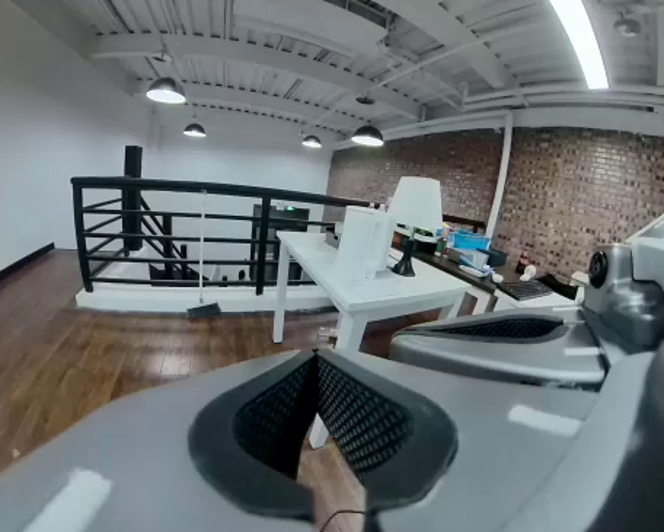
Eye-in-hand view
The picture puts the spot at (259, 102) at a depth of 388 centimeters.
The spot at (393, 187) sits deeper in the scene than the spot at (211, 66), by 197 centimeters.
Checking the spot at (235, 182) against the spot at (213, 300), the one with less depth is the spot at (213, 300).
